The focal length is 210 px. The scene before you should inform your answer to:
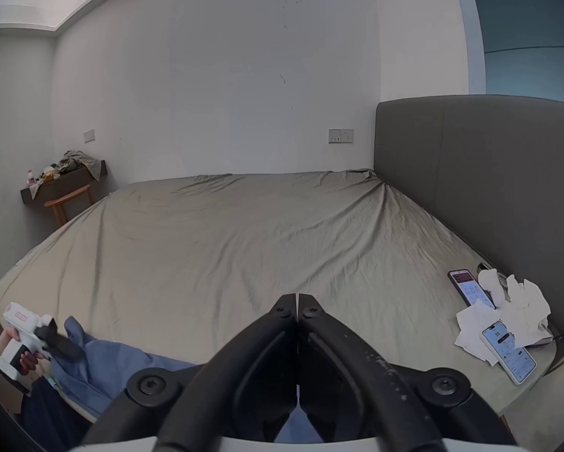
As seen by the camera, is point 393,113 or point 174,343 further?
point 393,113

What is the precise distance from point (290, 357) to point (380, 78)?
1647mm

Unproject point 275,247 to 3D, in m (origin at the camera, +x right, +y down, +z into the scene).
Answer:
(-0.019, 0.068, 0.654)

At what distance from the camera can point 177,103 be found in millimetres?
1244

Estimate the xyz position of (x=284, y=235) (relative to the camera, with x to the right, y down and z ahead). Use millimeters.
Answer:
(9, 31, 720)

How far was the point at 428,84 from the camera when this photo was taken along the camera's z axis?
2.192 ft

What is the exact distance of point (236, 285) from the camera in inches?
20.30

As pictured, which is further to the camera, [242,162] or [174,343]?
[242,162]

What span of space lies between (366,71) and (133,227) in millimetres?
1667

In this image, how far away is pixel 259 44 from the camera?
105.4 cm

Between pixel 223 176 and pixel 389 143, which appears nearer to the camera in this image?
pixel 389 143

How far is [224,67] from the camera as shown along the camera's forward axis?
44.49 inches

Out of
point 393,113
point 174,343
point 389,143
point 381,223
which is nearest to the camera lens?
point 174,343

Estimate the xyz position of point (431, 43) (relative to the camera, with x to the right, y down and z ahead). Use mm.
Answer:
(669, -817, 539)

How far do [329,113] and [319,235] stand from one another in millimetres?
991

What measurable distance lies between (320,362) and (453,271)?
60.3cm

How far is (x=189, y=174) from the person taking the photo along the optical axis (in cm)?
149.9

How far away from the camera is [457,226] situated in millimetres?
587

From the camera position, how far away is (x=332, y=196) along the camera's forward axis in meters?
1.011

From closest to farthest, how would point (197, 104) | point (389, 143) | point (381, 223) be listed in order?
point (381, 223)
point (389, 143)
point (197, 104)

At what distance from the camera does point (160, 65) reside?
3.584 ft

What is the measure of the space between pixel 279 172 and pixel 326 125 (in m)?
0.473

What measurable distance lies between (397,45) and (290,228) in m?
1.251
